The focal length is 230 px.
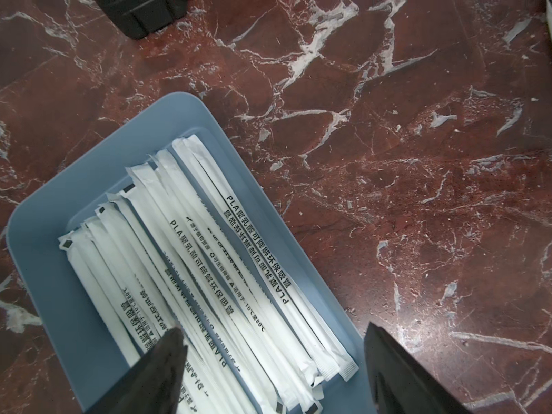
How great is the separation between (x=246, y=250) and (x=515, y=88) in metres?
0.28

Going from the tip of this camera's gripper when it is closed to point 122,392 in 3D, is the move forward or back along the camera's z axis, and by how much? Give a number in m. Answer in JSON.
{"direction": "back", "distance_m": 0.032}

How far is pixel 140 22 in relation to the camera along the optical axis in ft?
0.74

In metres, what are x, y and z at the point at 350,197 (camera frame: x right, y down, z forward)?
(0.067, -0.008, 0.209)

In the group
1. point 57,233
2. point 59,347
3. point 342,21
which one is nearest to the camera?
point 59,347

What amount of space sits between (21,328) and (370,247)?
1.065ft

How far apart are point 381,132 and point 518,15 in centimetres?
17.1

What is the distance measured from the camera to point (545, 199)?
0.649 ft

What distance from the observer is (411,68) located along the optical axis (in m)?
0.22

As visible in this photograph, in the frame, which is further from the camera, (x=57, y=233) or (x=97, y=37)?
(x=97, y=37)

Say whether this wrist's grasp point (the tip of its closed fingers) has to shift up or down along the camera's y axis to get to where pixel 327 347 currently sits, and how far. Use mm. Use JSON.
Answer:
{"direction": "down", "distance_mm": 56}

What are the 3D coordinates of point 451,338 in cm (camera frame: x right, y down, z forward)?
(14.2, 10.0, 19.0)

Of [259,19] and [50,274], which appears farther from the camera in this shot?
[259,19]

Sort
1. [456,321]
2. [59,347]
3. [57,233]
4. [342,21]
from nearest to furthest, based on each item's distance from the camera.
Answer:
[59,347] → [456,321] → [57,233] → [342,21]

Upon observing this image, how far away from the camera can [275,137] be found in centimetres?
22.1

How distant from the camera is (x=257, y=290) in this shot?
0.20 metres

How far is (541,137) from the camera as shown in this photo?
204mm

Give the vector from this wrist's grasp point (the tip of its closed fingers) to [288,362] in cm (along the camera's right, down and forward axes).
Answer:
(1.0, 6.6, 9.0)

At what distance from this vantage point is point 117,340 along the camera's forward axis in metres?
0.19

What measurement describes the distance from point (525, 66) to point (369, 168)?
0.557ft

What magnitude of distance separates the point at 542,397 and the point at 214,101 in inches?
14.12

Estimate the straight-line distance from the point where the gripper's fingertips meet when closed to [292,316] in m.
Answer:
0.10

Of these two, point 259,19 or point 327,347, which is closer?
point 327,347

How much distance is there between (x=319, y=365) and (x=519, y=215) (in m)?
0.21

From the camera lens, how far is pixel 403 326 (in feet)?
0.63

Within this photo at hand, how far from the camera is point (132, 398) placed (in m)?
0.06

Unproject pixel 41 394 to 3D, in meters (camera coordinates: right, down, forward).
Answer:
(-0.207, 0.154, 0.204)
